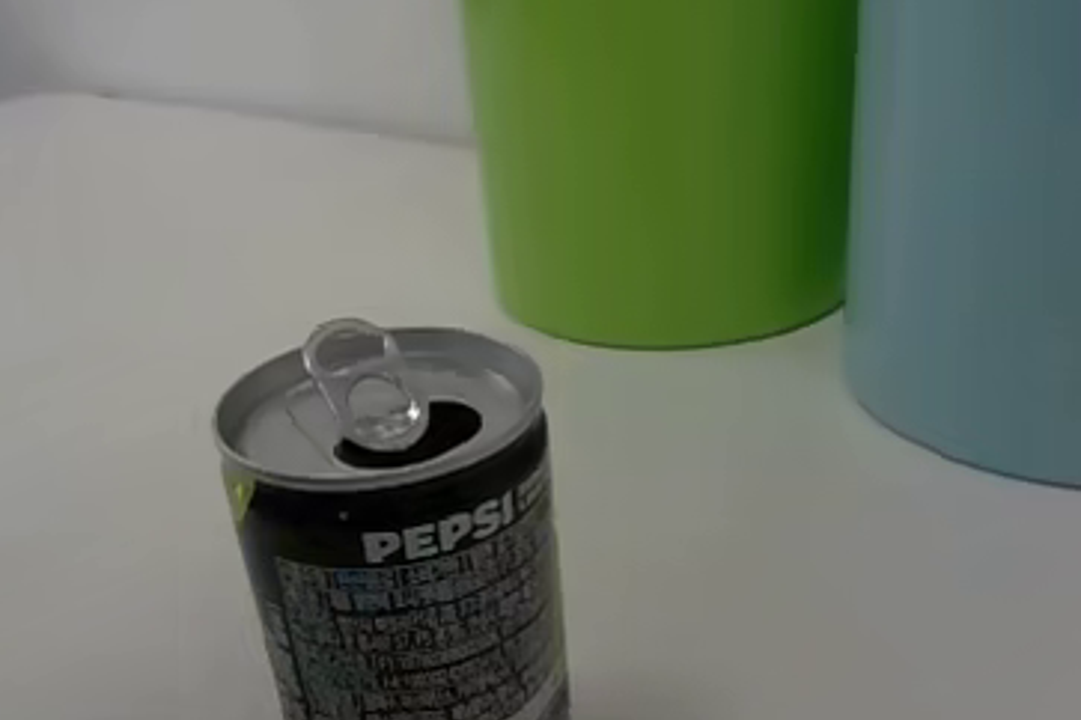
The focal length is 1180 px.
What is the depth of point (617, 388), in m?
0.404
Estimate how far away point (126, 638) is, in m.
0.307
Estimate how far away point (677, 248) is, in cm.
40.2
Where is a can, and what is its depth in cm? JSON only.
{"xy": [400, 548], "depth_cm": 16.8}
